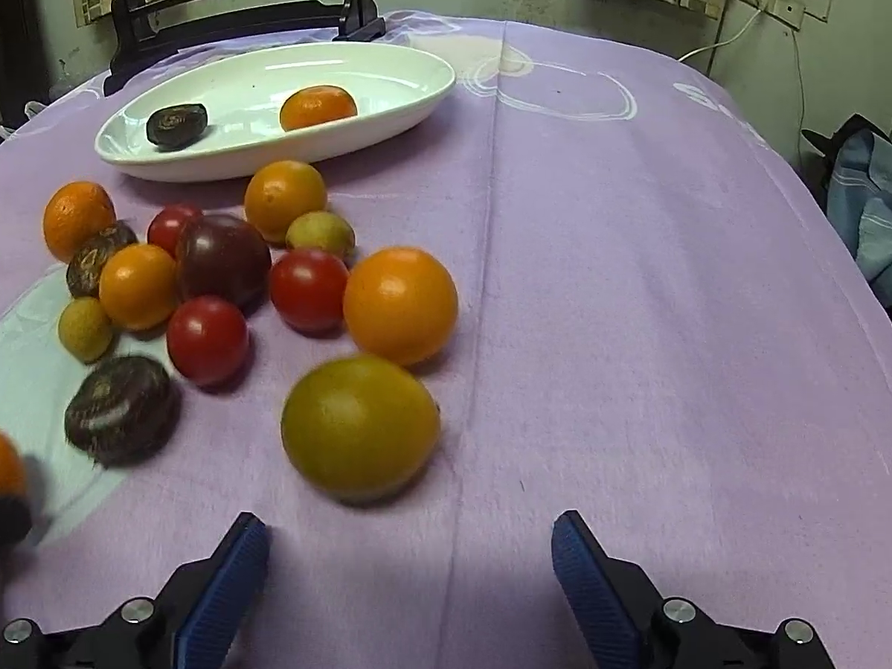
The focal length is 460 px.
The green-yellow fruit at (319,228) doesn't move, so does the black stand at (356,17) have to travel farther from the camera or closer to the camera to get to it?
(A) closer (B) farther

(A)

With an aperture of 2 centimetres, is the gripper wide enough for the yellow-green round fruit at (361,426)?
(A) No (B) Yes

(A)

Judging by the image, which way, down or up, should the green-yellow fruit at (319,228) go to reach the black stand at (356,17)?
(A) up (B) down

(A)

